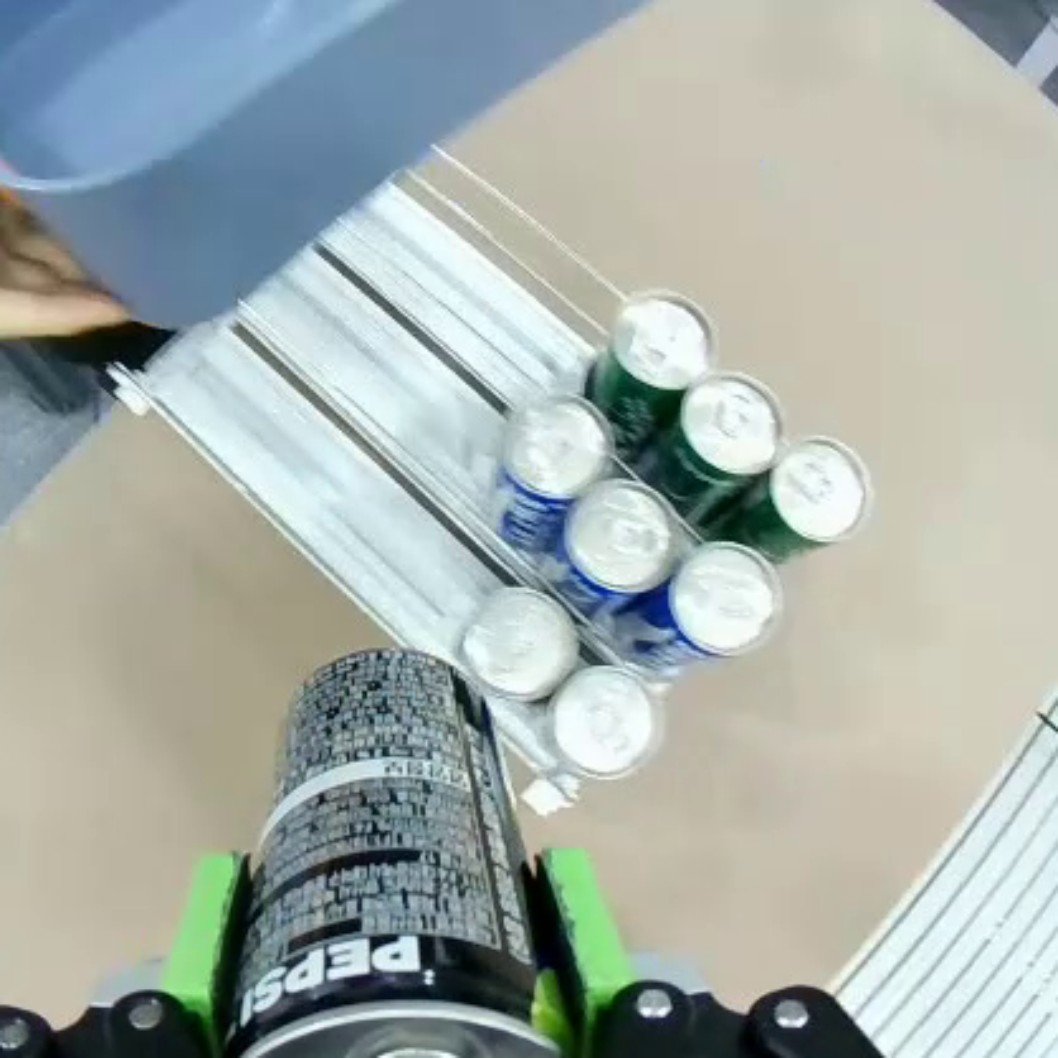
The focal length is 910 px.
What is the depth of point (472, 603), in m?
0.538
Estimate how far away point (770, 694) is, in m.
0.528
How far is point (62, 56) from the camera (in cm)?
31.1
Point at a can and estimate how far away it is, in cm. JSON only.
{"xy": [385, 1054], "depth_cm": 9.8}
